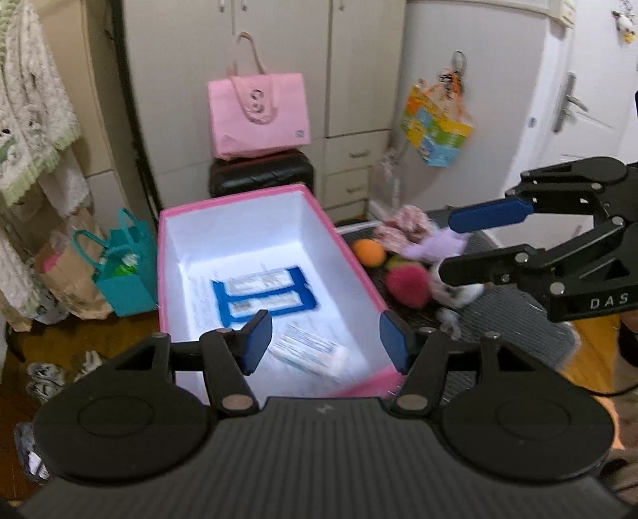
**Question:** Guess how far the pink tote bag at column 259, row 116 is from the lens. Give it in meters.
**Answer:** Estimated at 0.874 m.

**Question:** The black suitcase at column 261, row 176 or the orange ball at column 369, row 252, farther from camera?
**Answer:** The black suitcase is the farther one.

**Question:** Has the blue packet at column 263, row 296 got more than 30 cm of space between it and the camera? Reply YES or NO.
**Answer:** YES

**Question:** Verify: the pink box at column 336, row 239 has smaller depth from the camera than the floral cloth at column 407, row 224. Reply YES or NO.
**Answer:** YES

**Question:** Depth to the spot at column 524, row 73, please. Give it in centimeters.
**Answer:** I'd say 60.0 cm.

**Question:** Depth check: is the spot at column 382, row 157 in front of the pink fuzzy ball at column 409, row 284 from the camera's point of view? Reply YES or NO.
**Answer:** NO

